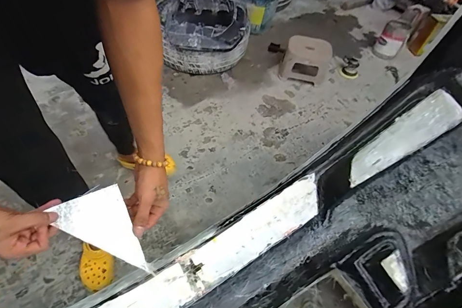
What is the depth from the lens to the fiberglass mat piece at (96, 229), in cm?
45.6
